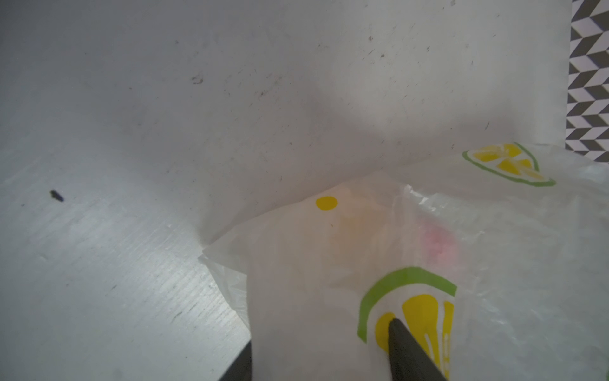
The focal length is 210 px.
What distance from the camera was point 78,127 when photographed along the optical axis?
0.329ft

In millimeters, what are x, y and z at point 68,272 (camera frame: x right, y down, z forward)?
(-131, 34, 111)

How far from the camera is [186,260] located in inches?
5.38

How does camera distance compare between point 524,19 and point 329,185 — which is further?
point 524,19

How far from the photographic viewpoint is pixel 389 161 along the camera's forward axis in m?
0.201

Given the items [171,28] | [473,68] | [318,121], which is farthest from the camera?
[473,68]

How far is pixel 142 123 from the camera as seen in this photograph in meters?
0.111

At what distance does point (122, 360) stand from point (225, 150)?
138 mm

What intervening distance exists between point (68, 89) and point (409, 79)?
222mm

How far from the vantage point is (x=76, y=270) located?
0.112 meters

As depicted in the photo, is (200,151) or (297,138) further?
(297,138)

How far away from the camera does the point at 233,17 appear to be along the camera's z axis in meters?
0.120

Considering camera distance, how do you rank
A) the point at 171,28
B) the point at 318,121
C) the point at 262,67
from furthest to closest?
1. the point at 318,121
2. the point at 262,67
3. the point at 171,28

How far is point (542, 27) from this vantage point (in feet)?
0.941

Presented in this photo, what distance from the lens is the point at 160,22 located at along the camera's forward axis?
0.347 feet

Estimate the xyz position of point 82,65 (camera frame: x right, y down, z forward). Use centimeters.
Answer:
(-10.7, -5.7, 9.7)

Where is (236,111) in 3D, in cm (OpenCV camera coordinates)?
(-5.1, -5.2, 13.1)

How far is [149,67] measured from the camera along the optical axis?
10.7 cm

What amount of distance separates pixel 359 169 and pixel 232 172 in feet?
0.340

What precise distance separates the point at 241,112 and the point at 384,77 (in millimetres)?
120

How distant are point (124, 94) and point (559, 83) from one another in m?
0.581
